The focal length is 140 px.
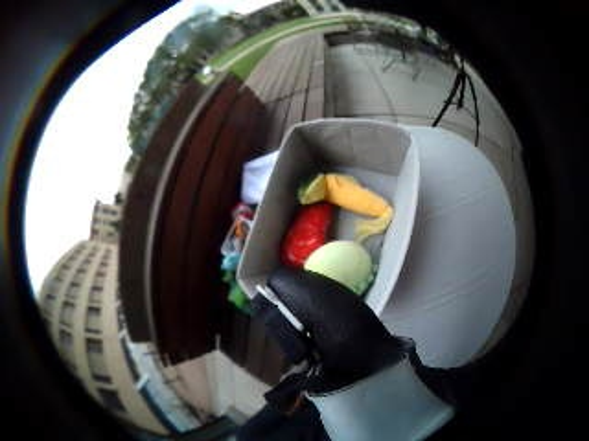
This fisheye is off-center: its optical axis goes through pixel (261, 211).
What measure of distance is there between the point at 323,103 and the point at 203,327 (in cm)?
191.1

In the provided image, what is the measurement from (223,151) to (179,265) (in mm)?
851

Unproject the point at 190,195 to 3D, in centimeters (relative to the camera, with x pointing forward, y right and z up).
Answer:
(84.8, -45.2, 9.8)

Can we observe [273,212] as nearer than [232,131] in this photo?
Yes

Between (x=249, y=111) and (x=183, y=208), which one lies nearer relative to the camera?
(x=183, y=208)

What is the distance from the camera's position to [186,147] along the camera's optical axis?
821 millimetres

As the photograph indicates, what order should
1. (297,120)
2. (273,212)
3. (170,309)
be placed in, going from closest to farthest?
(273,212) → (170,309) → (297,120)

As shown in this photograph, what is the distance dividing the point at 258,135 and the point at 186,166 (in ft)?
2.203

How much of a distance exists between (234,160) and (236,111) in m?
0.473

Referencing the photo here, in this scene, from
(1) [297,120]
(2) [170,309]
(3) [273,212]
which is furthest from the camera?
(1) [297,120]

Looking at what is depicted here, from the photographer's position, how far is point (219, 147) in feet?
3.215

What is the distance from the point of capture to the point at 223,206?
1009 mm

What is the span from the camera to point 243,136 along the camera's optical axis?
1.124 meters

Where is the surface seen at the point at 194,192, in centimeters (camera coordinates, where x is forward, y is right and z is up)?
(86.4, -43.4, 12.3)

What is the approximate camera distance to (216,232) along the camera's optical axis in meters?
0.964

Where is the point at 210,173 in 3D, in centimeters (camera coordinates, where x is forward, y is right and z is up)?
(94.0, -35.2, 26.1)

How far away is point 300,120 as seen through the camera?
923mm

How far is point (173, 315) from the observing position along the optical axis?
0.695m

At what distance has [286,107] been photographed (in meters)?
1.059

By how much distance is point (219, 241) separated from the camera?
3.207 feet

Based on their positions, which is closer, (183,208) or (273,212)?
(273,212)

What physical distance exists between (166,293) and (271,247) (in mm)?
843

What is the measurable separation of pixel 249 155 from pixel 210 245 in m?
0.772
